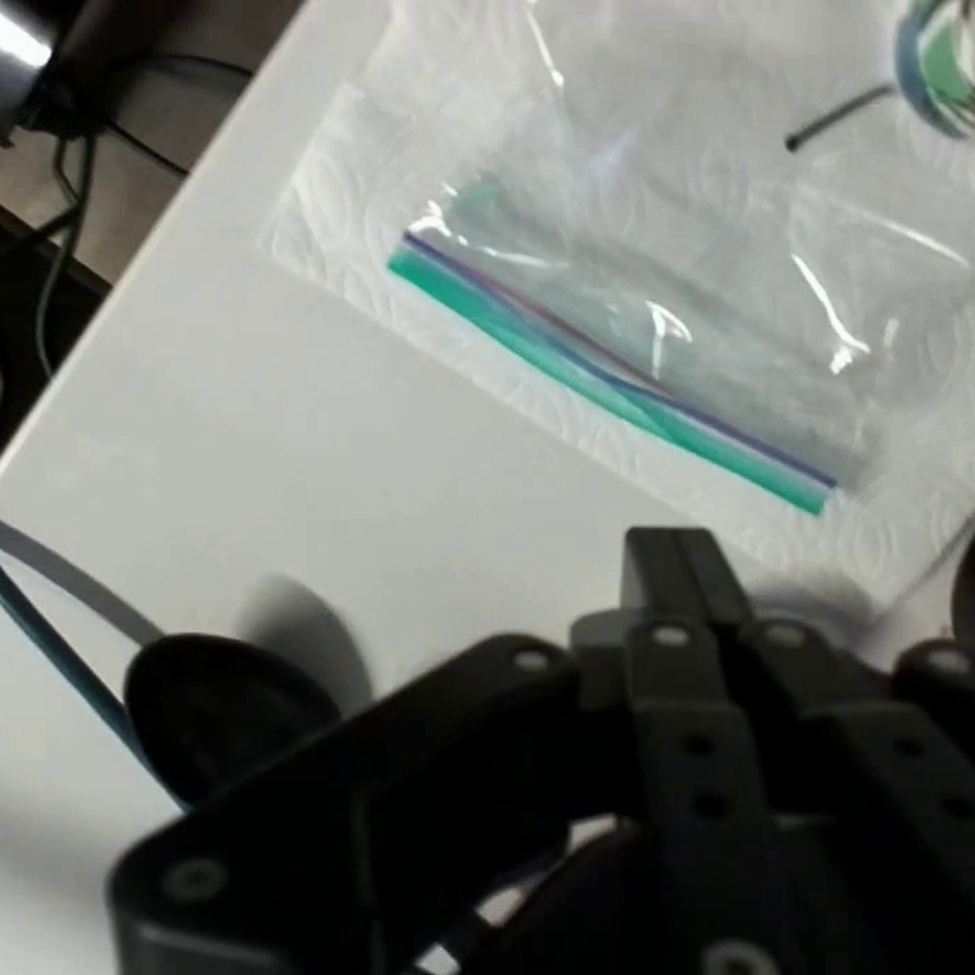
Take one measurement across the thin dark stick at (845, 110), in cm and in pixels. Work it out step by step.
True size ~ 3.9 cm
Edges: (786, 146), (891, 84)
Size in the image = sqrt((891 - 786)**2 + (146 - 84)**2) = 122 px
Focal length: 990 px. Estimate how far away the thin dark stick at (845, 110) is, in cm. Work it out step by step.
Distance from the camera = focal length * true size / size in the image = 990 * 3.9 / 122 = 31.6 cm
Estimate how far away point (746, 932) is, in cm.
7.1
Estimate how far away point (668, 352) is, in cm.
35.6
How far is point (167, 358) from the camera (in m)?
0.35
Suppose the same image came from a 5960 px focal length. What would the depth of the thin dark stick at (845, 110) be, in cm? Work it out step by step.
Distance from the camera = focal length * true size / size in the image = 5960 * 3.9 / 122 = 190.5 cm
